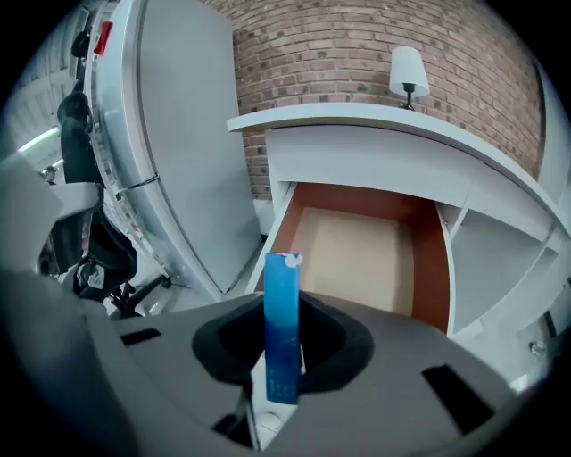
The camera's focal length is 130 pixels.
[request] What's the difference between how far the point at (219, 142) is and how far the point at (320, 156) is from the camera?
[reply] 34.0 cm
[request] From the camera, how far is the point at (344, 153)?
[reply] 14.2 cm
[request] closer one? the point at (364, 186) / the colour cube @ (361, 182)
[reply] No colour cube in view, so I can't say.
[request] At which pixel can you see the open drawer, and how far away, in cm?
[reply] (358, 254), 24.9 cm
